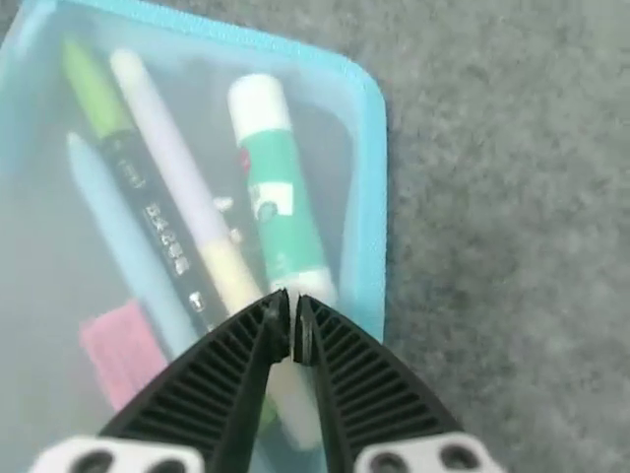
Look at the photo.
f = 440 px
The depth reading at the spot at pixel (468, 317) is 15.8 centimeters.
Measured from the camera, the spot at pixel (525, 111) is 19.8 centimeters away.
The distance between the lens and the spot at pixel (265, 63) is 16.9 centimeters.
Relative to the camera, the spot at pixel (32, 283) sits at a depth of 13.6 centimeters.
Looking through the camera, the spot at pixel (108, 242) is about 14.2 centimeters away.
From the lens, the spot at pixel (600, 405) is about 15.5 centimeters away.
